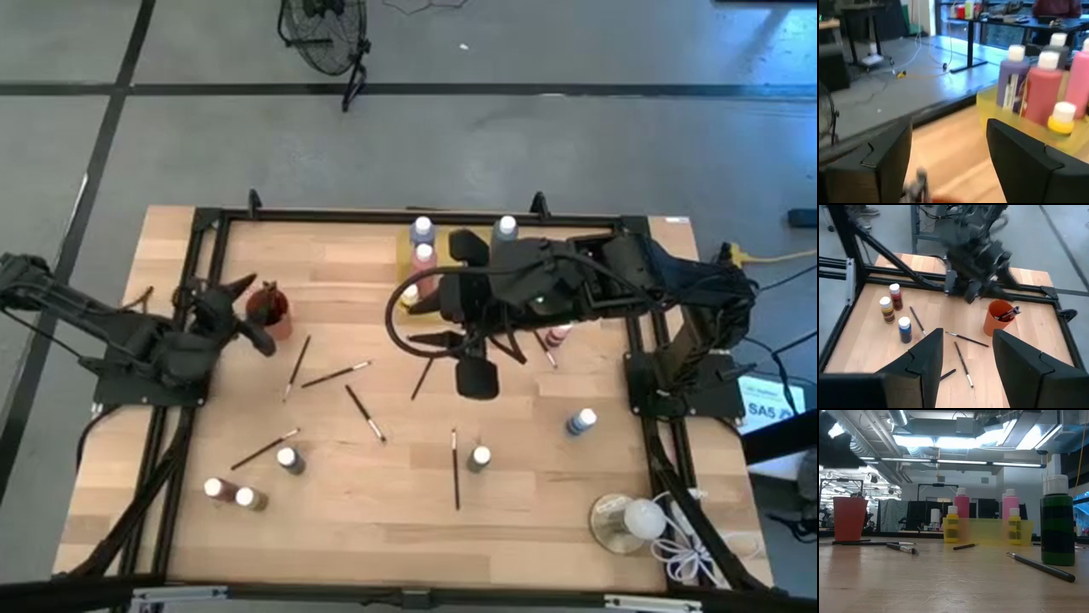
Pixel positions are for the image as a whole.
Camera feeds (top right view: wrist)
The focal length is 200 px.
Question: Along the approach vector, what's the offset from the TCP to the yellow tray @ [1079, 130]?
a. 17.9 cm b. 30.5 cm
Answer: a

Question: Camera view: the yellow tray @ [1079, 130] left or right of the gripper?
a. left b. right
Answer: b

